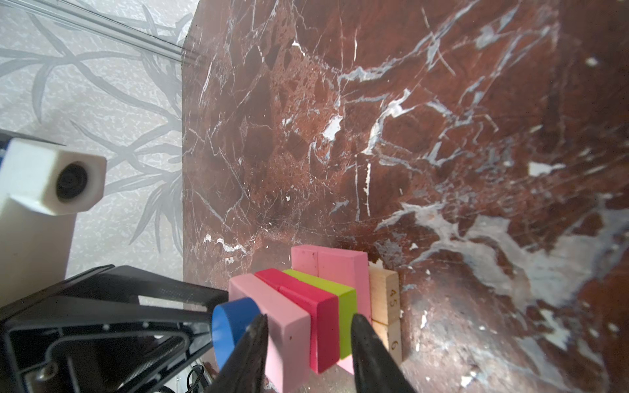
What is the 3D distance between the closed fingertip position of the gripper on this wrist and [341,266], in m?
0.042

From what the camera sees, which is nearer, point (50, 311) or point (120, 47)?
point (50, 311)

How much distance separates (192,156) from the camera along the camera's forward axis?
1.662 feet

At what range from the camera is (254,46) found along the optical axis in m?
0.276

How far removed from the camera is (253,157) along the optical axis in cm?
27.7

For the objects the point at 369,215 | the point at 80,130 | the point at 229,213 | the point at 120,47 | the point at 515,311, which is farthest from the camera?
the point at 120,47

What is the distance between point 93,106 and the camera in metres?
0.551

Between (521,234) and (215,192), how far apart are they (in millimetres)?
386

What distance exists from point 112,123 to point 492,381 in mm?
796

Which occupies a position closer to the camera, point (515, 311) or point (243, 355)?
point (243, 355)

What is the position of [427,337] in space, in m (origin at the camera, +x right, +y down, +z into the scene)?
(0.065, 0.071, 0.119)

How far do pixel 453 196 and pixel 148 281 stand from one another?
7.15 inches

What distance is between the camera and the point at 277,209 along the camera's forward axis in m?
0.235

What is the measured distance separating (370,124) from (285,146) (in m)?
0.099

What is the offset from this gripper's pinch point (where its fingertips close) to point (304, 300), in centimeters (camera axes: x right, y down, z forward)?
(0.0, -0.5, 1.0)

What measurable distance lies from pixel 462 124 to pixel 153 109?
75.7cm

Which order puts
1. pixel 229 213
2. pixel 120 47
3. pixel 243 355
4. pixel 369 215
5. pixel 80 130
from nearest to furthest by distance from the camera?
1. pixel 243 355
2. pixel 369 215
3. pixel 229 213
4. pixel 80 130
5. pixel 120 47

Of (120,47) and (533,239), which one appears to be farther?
(120,47)

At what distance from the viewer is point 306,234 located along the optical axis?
0.649 ft

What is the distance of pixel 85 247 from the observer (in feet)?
1.745

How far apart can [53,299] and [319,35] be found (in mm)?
234

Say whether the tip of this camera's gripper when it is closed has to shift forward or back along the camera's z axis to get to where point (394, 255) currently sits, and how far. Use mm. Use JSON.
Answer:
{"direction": "forward", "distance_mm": 40}

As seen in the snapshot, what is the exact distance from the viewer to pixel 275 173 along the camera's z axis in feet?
0.776

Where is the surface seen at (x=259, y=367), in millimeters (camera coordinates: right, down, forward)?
(-17, 56, 78)

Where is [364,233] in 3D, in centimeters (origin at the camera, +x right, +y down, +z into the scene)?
(3.9, 2.2, 15.1)

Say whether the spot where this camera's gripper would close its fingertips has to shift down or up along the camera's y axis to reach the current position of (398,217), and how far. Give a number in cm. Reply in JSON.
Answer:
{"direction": "up", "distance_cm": 3.9}

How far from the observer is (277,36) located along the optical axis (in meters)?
0.236
